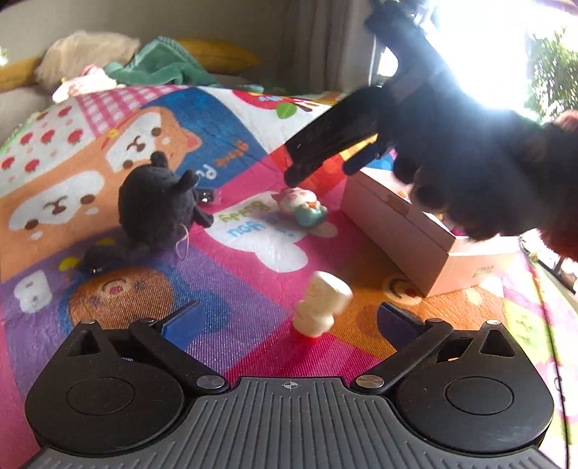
Need the closer of the pink pig figurine at [300, 206] and the pink box at [415, 235] to the camera.
The pink box.

Okay, the spot at pixel [177, 326] versus the red cap at [304, 337]: which one's closer to the camera?
The spot at pixel [177, 326].

how far is the pink pig figurine at [300, 206] from the pink box at [415, 235] in real life
Round it.
About 13 centimetres.

The black plush toy at [158, 211] — depth? Round it.
About 20 centimetres.

Which lies at the greater depth: the spot at pixel [81, 243] or the spot at pixel [150, 60]?
The spot at pixel [150, 60].

How much distance separates the camera from the spot at pixel [218, 252]? Round it.
About 24 centimetres.

